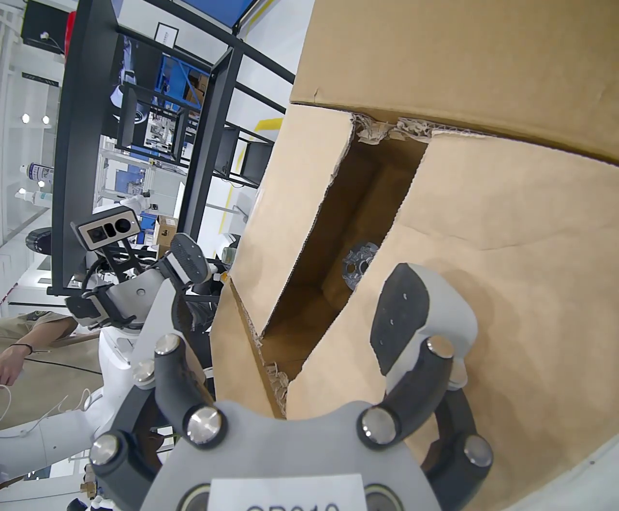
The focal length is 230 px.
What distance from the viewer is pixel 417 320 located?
0.074 meters

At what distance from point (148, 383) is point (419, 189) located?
5.74 inches

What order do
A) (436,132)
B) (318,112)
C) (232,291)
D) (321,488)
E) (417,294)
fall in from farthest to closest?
1. (232,291)
2. (318,112)
3. (436,132)
4. (417,294)
5. (321,488)

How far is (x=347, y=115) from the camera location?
17.2 centimetres

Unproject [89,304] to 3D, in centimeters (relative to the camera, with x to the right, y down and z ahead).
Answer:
(-20.7, 5.1, 22.2)

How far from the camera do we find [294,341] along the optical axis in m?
0.276

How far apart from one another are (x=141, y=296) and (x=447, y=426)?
0.295 meters

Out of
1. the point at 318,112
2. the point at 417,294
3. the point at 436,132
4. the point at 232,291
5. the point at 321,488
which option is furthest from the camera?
the point at 232,291

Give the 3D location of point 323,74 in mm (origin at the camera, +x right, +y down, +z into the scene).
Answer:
(18, -154, 198)

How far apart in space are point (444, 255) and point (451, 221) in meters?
0.017

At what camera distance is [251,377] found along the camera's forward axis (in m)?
0.238

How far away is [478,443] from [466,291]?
6.3 centimetres

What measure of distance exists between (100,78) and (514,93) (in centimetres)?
92.1

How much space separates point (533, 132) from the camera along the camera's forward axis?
0.269ft

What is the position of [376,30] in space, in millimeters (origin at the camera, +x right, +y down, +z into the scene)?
(50, -150, 148)

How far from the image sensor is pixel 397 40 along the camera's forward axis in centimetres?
13.4

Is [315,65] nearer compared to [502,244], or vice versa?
[502,244]

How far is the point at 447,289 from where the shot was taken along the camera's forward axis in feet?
0.253

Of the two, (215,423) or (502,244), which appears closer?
(215,423)

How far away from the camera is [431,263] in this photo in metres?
0.120

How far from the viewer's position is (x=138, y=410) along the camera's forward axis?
0.219 feet

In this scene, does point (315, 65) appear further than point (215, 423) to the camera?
Yes

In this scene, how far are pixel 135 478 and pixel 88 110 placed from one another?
33.13 inches
